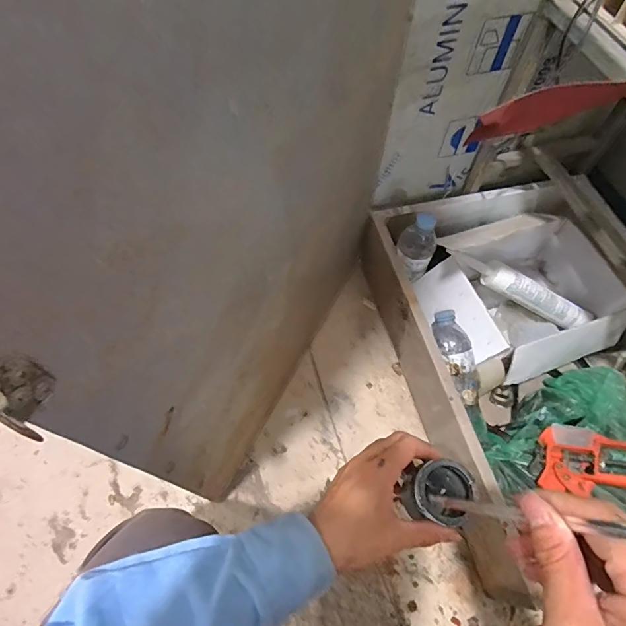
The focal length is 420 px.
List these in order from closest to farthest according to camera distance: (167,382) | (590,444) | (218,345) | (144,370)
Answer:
1. (144,370)
2. (167,382)
3. (218,345)
4. (590,444)

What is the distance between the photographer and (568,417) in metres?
0.66

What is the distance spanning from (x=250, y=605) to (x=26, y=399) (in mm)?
232

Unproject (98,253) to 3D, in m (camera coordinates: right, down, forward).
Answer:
(-0.099, -0.027, 0.193)

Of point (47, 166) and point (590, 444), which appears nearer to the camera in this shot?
point (47, 166)

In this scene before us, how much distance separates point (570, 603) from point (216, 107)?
0.31m

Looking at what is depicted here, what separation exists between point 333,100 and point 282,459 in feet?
1.83

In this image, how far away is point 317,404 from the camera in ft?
2.48

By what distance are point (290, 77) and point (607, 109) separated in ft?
2.44

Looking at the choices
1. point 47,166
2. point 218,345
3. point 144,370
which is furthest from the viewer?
point 218,345

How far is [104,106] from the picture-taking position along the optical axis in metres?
0.16

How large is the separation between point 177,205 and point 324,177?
25.6 centimetres

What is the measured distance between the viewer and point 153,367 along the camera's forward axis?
288mm

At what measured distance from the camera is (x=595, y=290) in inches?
31.64

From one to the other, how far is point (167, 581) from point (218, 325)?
19.9 centimetres

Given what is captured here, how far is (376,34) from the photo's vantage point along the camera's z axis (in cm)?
39.3

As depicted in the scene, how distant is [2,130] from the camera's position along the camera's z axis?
13.6 centimetres

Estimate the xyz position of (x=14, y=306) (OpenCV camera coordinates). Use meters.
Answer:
(-0.117, -0.003, 0.164)

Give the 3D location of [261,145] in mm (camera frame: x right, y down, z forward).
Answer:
(-35, -114, 287)

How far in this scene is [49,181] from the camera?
0.521 ft

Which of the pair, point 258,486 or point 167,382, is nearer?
point 167,382

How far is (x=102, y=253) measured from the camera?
0.20 metres

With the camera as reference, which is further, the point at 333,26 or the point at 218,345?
the point at 218,345
